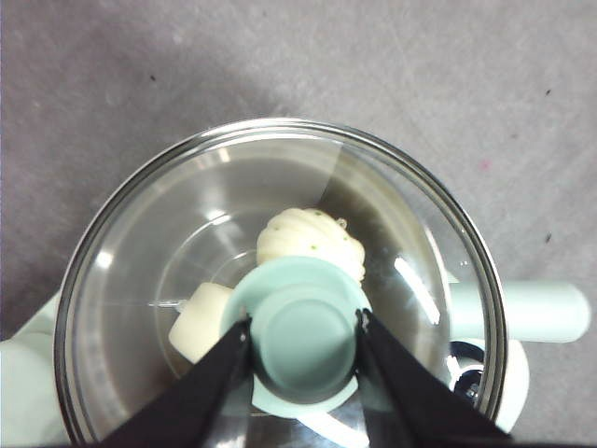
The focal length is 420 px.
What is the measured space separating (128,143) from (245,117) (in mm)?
90

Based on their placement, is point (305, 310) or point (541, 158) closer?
point (305, 310)

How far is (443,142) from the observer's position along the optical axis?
344 mm

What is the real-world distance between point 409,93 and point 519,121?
94 millimetres

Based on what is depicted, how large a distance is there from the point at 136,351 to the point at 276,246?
0.227 feet

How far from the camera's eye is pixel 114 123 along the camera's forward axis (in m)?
0.320

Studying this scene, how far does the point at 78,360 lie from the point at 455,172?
0.957ft

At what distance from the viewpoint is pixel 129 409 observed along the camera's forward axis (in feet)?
0.523

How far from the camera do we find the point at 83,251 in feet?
0.490

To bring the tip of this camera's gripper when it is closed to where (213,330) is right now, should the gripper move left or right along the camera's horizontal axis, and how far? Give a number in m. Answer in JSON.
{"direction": "left", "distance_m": 0.040}

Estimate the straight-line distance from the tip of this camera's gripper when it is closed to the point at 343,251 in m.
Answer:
0.061

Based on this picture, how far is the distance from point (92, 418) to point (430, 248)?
0.456ft

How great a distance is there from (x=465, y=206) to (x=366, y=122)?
4.07 inches

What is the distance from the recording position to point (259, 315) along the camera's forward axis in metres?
0.107

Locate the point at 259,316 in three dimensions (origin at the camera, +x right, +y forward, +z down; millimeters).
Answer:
(-12, 107, 23)

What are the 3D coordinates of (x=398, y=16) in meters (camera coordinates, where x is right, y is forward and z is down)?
(0.078, 0.356, -0.174)

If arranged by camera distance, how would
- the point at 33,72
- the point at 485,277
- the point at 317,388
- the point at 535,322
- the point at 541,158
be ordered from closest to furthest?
the point at 317,388, the point at 485,277, the point at 535,322, the point at 33,72, the point at 541,158

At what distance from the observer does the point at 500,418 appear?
0.261 meters

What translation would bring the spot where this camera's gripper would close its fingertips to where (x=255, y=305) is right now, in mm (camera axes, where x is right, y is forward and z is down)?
(-15, -8, -7)

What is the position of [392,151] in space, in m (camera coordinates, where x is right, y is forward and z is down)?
(0.035, 0.170, -0.029)

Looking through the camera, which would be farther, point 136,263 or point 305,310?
point 136,263

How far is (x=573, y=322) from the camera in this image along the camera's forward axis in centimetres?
20.7

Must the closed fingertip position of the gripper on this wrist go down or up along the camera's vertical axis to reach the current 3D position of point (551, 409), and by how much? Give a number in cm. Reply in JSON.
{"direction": "down", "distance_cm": 11.1}

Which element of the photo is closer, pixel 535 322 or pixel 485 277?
pixel 485 277

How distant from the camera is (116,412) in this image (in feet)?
0.509

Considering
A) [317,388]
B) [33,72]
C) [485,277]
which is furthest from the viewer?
[33,72]

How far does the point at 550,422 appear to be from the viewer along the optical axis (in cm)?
32.1
